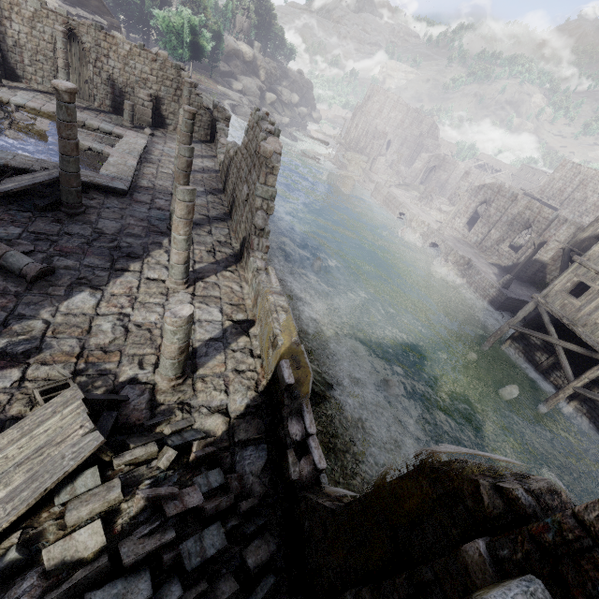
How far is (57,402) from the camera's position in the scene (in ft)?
17.5

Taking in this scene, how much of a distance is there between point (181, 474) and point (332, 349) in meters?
9.98

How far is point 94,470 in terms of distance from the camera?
499 cm

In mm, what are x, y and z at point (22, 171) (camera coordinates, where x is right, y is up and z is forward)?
(-10504, 4852, 11375)

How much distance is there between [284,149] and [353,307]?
1606 inches

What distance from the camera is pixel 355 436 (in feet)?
35.8

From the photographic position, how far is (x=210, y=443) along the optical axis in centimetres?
638

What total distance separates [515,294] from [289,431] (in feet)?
90.6

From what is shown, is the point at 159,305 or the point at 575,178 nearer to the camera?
the point at 159,305

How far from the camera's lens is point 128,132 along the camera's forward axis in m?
18.8

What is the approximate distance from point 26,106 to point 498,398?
30.7m

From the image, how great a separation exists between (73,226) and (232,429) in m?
8.97

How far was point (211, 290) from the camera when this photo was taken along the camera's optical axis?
1027 centimetres

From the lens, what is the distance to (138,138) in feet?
60.8

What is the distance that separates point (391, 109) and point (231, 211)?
67.0 m

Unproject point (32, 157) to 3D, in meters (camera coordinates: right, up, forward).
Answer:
(-10.75, 5.70, 12.05)

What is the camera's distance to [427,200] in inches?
1722

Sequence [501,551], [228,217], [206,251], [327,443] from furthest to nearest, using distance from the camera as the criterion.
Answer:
1. [228,217]
2. [206,251]
3. [327,443]
4. [501,551]

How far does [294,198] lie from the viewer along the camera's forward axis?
32219 millimetres

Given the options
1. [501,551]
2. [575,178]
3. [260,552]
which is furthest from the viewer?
[575,178]

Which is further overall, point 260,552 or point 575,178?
point 575,178

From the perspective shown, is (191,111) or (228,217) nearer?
(191,111)

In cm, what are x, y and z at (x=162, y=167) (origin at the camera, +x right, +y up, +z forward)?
(-793, 766, 1731)
